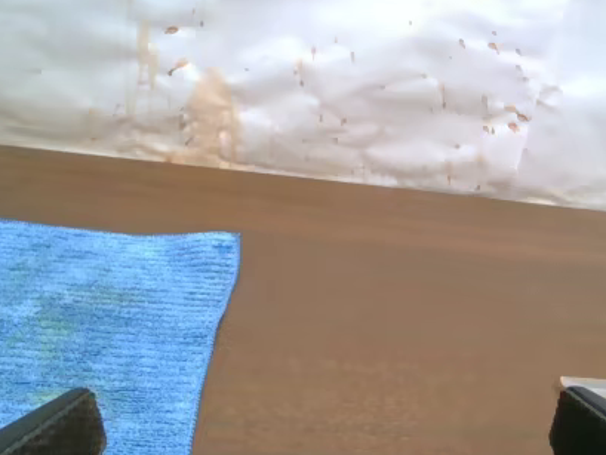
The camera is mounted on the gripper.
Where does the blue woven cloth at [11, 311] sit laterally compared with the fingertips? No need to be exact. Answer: It's 24 centimeters left.
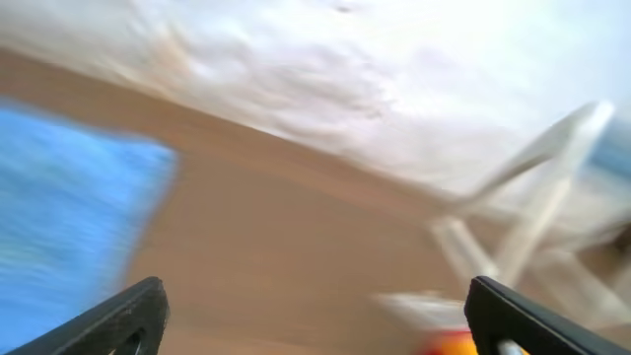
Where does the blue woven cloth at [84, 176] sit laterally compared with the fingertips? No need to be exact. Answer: It's 25 centimeters left.
